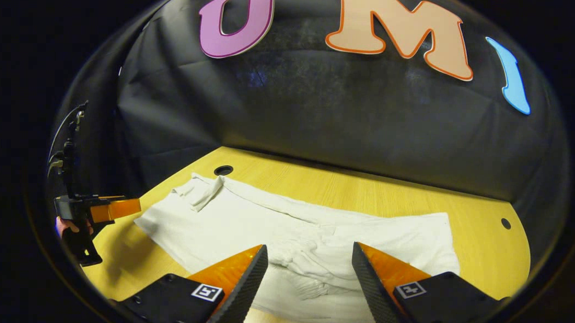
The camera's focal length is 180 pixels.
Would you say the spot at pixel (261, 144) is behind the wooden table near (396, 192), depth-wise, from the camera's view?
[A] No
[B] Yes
[B]
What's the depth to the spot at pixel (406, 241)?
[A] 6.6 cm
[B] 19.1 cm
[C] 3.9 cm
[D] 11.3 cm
[B]
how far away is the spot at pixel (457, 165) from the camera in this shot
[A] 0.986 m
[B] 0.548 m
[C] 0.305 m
[C]
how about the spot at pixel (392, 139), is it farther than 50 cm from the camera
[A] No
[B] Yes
[A]
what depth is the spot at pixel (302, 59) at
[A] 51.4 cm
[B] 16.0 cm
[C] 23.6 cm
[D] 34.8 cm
[D]
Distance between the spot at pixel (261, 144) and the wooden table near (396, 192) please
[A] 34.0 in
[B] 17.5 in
[B]
